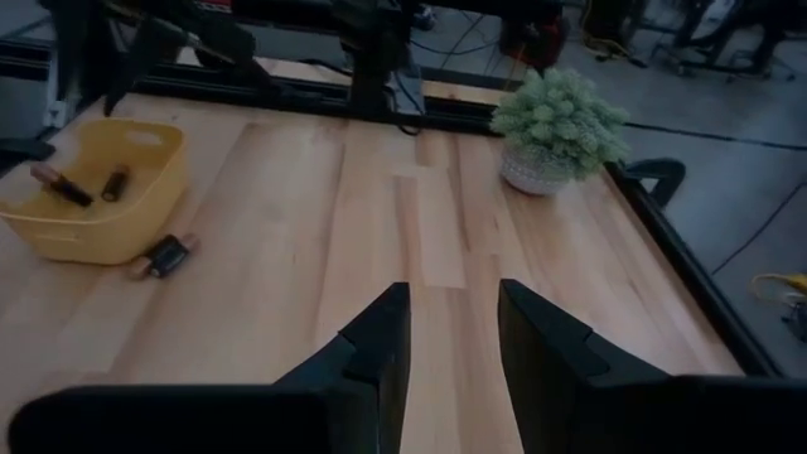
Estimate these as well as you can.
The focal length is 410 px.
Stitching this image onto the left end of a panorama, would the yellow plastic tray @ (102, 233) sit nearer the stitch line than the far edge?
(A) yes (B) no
B
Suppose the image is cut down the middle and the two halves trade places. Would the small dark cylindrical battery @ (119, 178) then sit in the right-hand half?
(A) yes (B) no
A
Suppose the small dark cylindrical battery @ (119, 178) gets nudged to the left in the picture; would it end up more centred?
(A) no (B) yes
A
